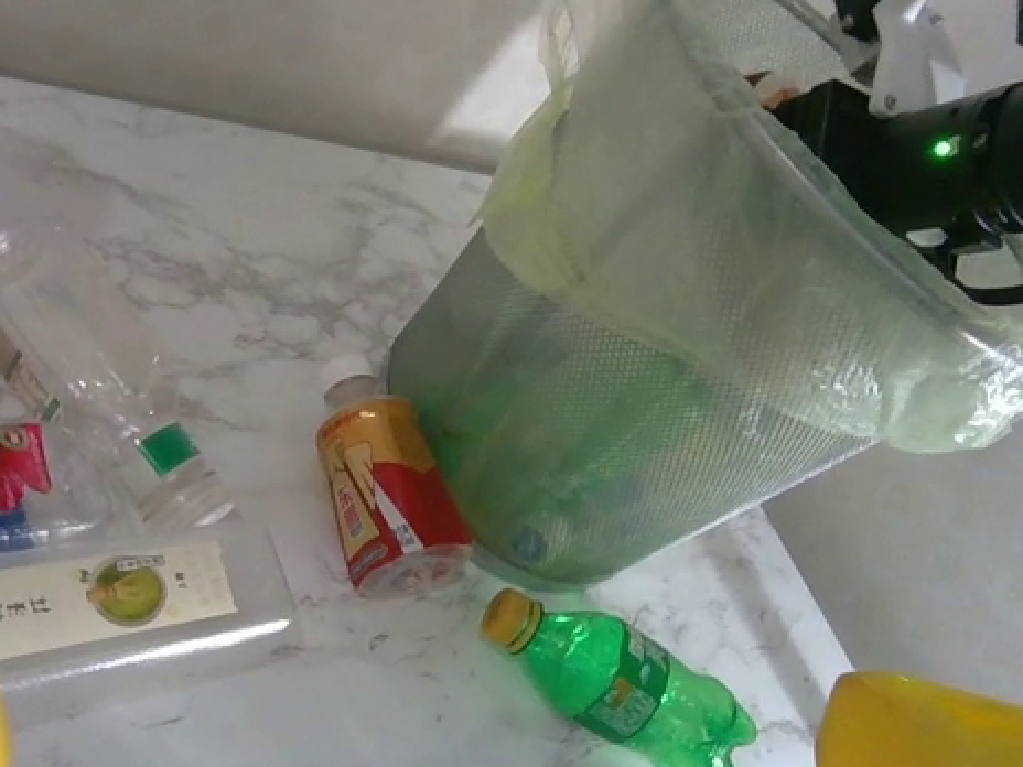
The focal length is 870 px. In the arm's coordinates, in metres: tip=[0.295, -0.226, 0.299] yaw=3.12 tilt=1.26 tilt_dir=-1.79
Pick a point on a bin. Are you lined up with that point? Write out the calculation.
Bin: pixel (649, 426)
Where the gripper would land if it went straight down: below the image
Offset right in the image ≈ 0.205 m
Offset up in the image ≈ 0.224 m
Image right, in the arm's axes = (cos(yaw), sin(yaw)) = (cos(3.12), sin(3.12)) = (-1.000, 0.022)
Image up, in the arm's axes = (-sin(yaw), cos(yaw)) = (-0.022, -1.000)
Move = offset right * image right + offset up * image up = 0.205 * (-1.000, 0.022) + 0.224 * (-0.022, -1.000) = (-0.210, -0.219) m
Target = tip + move = (0.295, -0.226) + (-0.210, -0.219) = (0.085, -0.445) m
Distance to move = sqrt((-0.210)^2 + (-0.219)^2) = 0.303 m
Lined up (within 0.02 m)? 0.303 >= 0.02, so no
